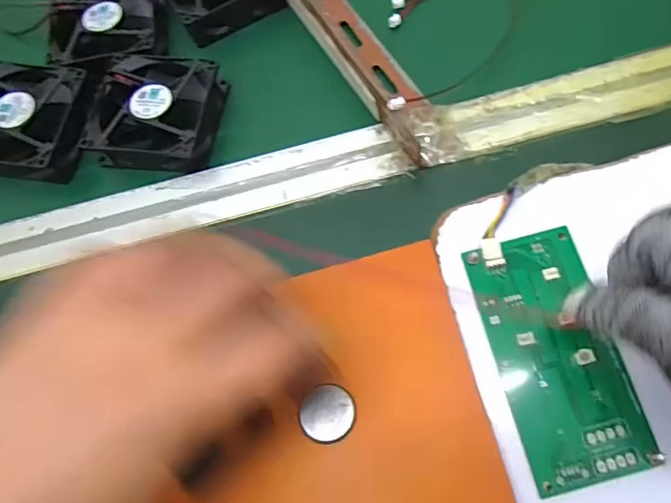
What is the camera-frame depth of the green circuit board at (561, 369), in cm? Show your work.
Opposite edges: (520, 237), (603, 482)
Physical size parallel to the image plane: about 13.9 cm
Apparent size = sqrt((603 - 520)^2 + (482 - 237)^2) = 259 px
Focal length: about 510 px
Depth = focal length * physical size / apparent size = 510 * 13.9 / 259 = 27.4 cm
